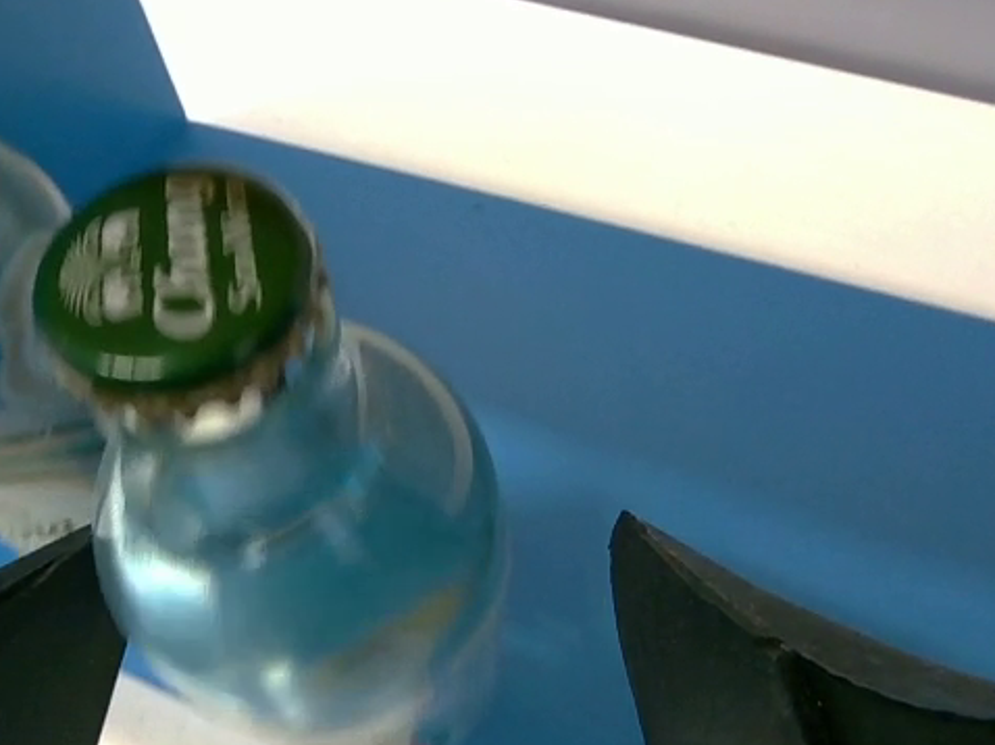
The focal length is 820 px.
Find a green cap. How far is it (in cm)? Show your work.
Position in the image: (180, 277)
Endpoints: (36, 279), (313, 279)
Span in the image = 313 − 36 = 277 px
Real span ≈ 2.6 cm
Depth = focal length × real span / span in the image = 820 × 2.6 / 277 = 7.7 cm
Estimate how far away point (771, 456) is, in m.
0.240
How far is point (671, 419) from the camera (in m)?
0.249
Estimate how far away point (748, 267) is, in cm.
27.2
